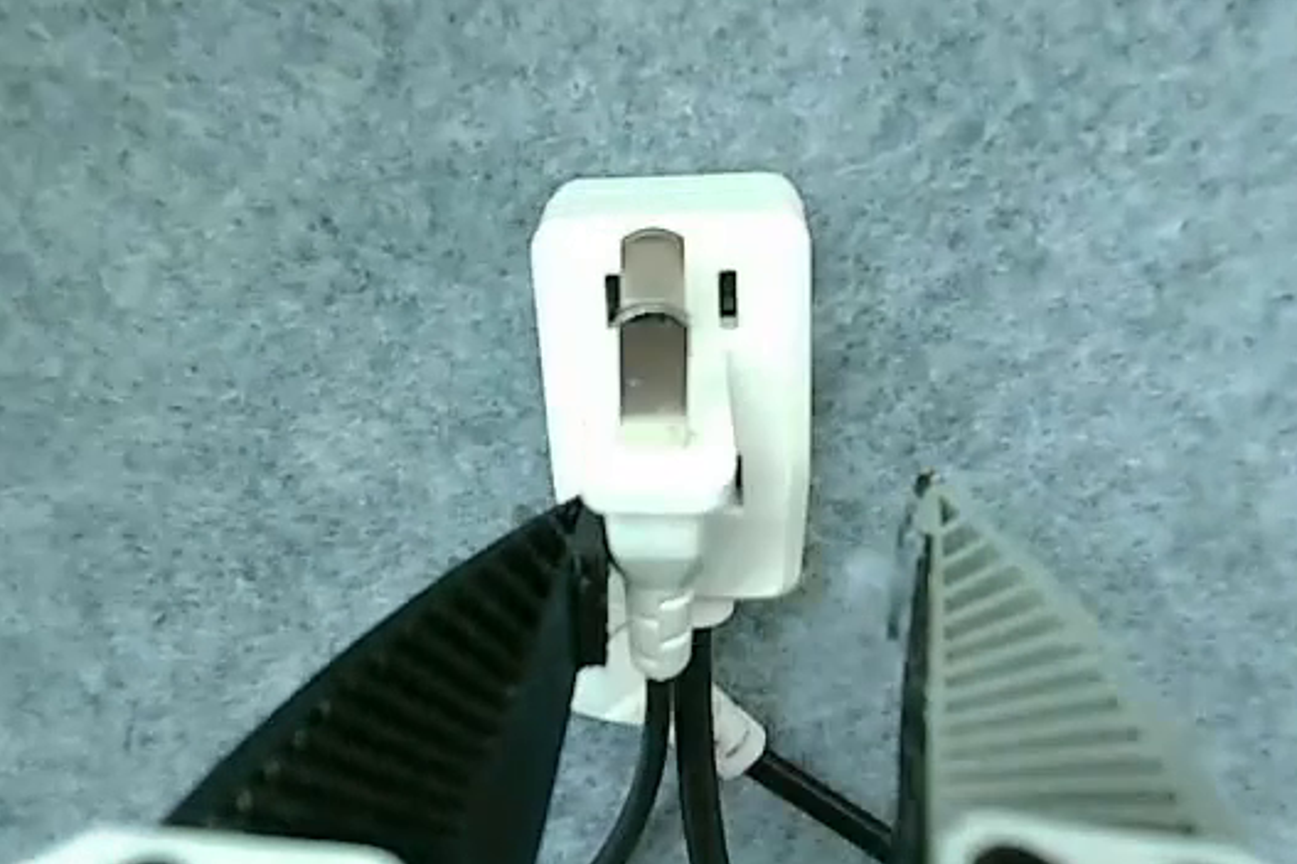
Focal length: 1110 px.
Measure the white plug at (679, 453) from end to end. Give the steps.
Physical size: about 5.3 cm
Edges: (667, 179), (688, 656)
Size in the image = sqrt((688 - 667)^2 + (656 - 179)^2) = 477 px
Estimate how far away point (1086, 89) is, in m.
0.124
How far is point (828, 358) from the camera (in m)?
0.138
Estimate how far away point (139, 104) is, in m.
0.128
